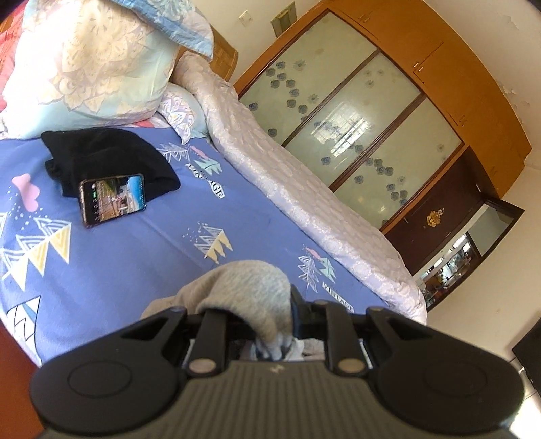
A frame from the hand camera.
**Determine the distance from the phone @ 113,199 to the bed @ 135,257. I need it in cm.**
11.2 centimeters

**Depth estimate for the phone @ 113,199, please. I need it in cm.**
36.7 centimeters

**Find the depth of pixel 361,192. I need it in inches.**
90.5 inches

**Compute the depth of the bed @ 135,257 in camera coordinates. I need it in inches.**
14.2 inches

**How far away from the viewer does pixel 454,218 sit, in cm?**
242.4 centimeters

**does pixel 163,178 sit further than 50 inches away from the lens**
No

